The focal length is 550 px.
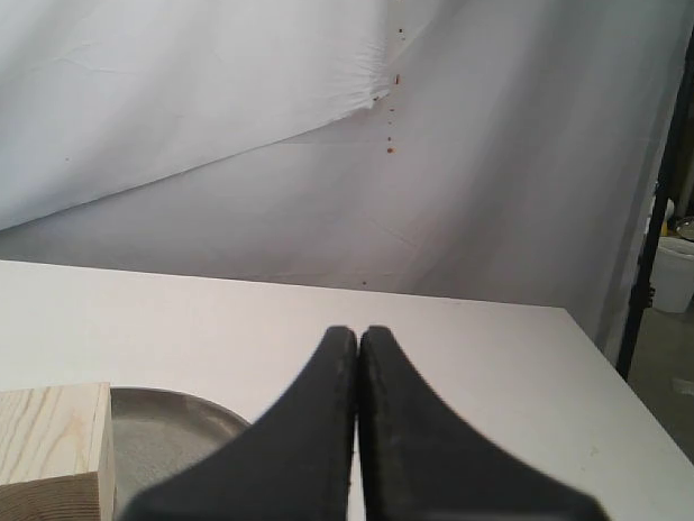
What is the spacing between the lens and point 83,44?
863 mm

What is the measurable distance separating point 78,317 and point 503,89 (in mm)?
731

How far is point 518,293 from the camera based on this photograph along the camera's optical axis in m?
1.05

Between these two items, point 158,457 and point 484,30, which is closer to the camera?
point 158,457

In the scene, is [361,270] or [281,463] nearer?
[281,463]

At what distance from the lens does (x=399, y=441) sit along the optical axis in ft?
0.24

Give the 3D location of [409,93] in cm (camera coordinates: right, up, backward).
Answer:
(10.5, 28.1, -92.3)

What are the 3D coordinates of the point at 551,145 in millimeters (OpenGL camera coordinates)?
(356, 200, -959)

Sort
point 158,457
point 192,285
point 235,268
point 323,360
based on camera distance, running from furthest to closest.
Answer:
point 235,268 > point 192,285 > point 158,457 > point 323,360

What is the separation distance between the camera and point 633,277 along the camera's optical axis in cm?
101.0

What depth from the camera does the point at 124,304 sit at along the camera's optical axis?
2.019 ft

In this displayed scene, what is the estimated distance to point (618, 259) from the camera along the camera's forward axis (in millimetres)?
1039

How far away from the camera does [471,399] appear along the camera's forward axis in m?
0.52

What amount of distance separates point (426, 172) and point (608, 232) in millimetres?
356

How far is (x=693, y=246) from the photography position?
9.150 ft

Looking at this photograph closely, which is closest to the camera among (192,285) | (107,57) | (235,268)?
(192,285)

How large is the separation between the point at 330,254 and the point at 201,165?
274 mm

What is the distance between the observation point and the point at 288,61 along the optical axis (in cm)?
88.4

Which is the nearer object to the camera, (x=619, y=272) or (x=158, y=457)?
(x=158, y=457)

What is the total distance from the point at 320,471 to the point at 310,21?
2.942ft

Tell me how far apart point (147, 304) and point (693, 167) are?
3672mm

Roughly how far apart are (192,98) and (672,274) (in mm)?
2557

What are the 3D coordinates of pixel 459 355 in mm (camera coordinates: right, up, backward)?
(120, -101, -594)
